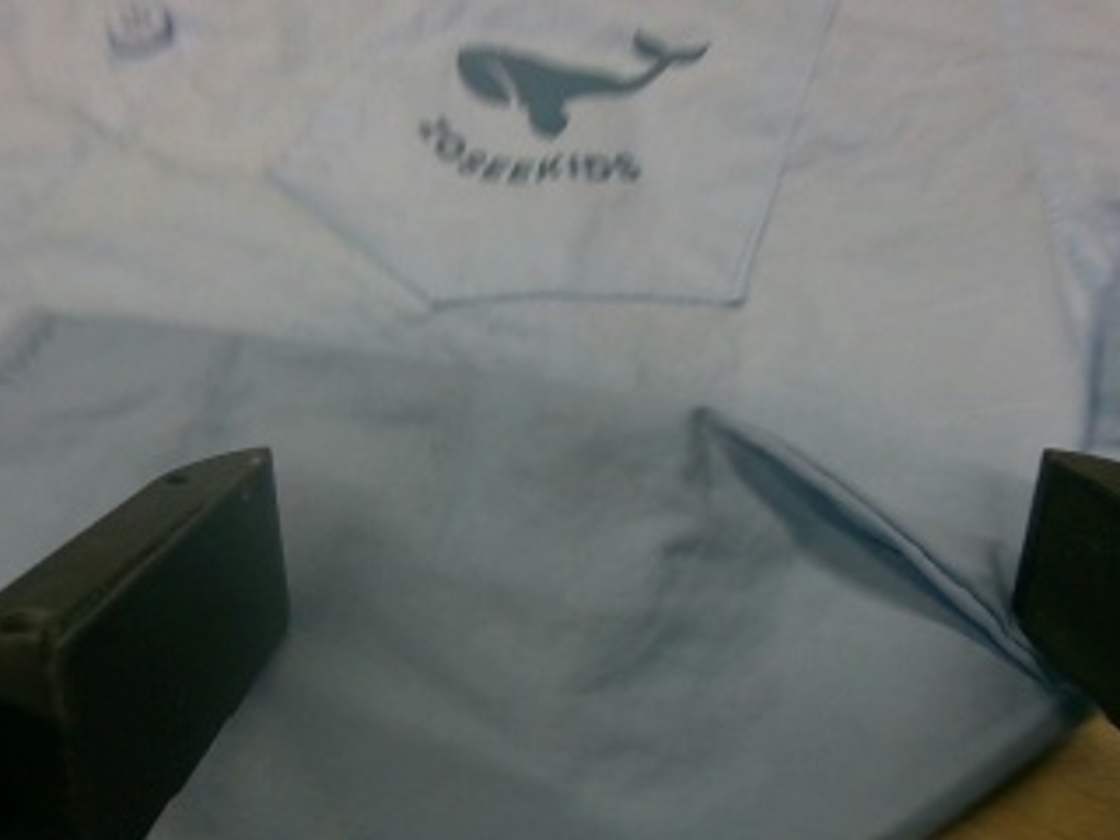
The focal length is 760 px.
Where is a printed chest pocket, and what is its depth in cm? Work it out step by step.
Location: (540, 148)
Edges: (281, 157), (785, 152)
Span in the image = √((785 - 281)² + (157 - 152)²) = 504 px
True span ≈ 9.1 cm
Depth = focal length × true span / span in the image = 760 × 9.1 / 504 = 13.7 cm
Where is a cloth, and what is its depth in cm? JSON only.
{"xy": [1020, 281], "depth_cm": 10.3}
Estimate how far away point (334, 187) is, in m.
0.133
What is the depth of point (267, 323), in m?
0.119
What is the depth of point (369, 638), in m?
0.083
